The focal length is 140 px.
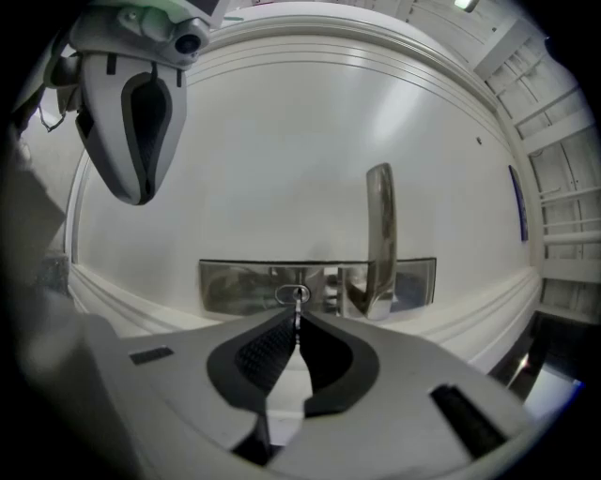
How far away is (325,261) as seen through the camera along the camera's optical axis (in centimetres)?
16.1

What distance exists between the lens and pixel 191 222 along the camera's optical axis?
16.7 cm

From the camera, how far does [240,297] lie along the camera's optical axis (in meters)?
0.15

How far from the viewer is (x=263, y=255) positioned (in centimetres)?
16.3

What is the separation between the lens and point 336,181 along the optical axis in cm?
16.7

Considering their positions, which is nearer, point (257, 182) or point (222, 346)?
point (222, 346)

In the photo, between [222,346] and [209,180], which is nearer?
[222,346]

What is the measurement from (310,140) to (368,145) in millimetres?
83

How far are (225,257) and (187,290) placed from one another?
8.1 cm

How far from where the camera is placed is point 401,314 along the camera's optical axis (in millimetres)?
146

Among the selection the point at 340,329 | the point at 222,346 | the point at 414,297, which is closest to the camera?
the point at 222,346

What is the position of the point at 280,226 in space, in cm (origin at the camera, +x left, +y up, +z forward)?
(2.4, 1.3, 16.5)

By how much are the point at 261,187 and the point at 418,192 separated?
0.22m

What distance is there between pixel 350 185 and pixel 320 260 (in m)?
0.10

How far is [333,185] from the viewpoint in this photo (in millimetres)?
167

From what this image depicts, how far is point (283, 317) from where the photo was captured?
9.0cm

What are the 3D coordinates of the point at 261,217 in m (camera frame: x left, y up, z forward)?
(0.047, 0.025, 0.166)

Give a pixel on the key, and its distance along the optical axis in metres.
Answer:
(299, 299), 0.146 metres
